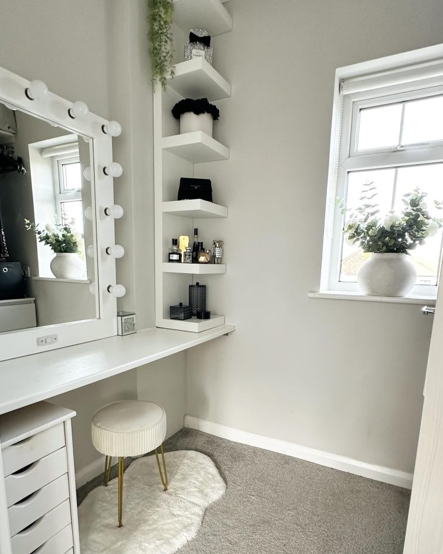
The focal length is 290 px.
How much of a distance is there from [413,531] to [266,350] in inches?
44.1

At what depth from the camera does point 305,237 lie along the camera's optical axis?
1677mm

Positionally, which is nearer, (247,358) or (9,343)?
(9,343)

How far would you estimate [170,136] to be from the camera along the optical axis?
169 centimetres

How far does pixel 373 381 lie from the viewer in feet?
5.22

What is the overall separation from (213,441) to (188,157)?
1.84m

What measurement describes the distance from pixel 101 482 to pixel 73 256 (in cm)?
117

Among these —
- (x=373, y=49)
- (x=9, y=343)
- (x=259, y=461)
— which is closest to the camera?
(x=9, y=343)

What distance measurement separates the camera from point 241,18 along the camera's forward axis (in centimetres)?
172

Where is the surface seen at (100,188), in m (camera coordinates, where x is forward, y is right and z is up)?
(1.45, -0.60, 0.44)

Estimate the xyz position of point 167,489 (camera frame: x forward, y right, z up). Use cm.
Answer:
(148, -27, -107)

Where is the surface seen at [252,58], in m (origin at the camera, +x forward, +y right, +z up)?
(1.72, 0.18, 1.27)

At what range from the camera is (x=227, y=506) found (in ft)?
4.60

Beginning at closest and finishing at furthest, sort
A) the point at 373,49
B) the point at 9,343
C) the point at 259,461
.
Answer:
the point at 9,343 → the point at 373,49 → the point at 259,461

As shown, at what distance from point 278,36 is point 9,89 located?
1.40m

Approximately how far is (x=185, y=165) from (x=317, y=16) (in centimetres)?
104

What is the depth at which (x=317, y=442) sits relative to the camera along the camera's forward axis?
1744 millimetres

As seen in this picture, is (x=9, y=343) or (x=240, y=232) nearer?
(x=9, y=343)

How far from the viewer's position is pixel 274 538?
4.11 feet

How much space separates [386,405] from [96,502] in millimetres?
1529

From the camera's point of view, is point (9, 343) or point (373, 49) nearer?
point (9, 343)

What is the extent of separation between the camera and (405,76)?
60.6 inches

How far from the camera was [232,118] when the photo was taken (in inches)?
71.1
